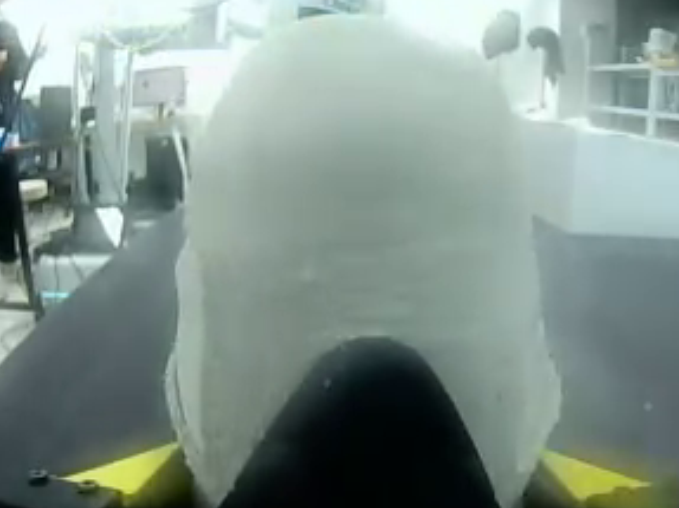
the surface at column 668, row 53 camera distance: 126.6 in.
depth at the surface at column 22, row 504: 2.5 in.
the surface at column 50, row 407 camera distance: 6.6 in.
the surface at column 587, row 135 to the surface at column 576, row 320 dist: 9.1 in.
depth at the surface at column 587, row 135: 15.9 in.
